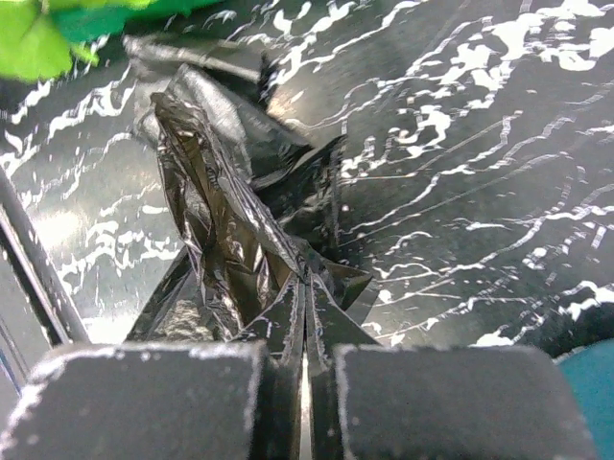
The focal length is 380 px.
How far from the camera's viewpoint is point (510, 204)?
0.304 m

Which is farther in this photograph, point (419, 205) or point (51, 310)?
point (51, 310)

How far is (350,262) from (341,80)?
15.3 centimetres

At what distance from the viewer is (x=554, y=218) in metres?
0.300

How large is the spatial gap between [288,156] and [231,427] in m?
0.296

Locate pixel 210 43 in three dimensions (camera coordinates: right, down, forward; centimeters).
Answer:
(-8.0, -15.3, 29.9)

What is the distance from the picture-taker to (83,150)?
1.154ft

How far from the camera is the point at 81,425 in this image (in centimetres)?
3.0

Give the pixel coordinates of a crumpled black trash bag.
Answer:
[225,220]

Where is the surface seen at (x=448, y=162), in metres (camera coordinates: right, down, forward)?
(0.112, -0.059, 0.306)

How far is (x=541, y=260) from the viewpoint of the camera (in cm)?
30.6

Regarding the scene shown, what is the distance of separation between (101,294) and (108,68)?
0.214 metres

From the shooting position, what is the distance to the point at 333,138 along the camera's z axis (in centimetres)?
31.7

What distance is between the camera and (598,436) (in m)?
0.217

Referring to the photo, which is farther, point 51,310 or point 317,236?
point 51,310

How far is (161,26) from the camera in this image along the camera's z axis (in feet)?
1.025

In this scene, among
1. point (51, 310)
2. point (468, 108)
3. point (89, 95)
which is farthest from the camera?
point (51, 310)

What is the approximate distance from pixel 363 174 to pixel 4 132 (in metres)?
0.349
